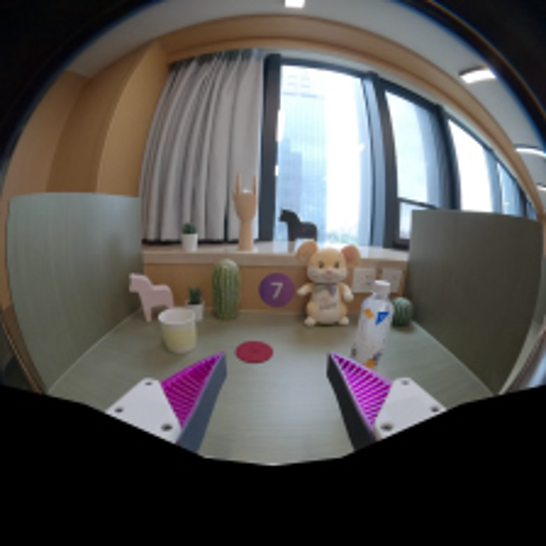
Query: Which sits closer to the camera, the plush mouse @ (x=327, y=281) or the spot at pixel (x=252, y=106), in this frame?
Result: plush mouse @ (x=327, y=281)
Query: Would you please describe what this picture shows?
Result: A two-jawed gripper with magenta ribbed inner surfaces faces a desk holding a plush mouse, a bottle, a cup, a toy horse and cactus ornaments, with a curtained window behind.
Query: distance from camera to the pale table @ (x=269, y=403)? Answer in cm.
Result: 32.6
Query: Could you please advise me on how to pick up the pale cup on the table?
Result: Grip it gently around its sides and keep it upright in case there is something inside.
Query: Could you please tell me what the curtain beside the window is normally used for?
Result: Blocking light and giving privacy
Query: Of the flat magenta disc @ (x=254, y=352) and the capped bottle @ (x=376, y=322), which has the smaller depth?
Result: capped bottle
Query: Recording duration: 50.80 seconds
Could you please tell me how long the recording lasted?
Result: 50.80 seconds
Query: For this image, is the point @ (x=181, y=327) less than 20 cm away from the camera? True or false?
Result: false
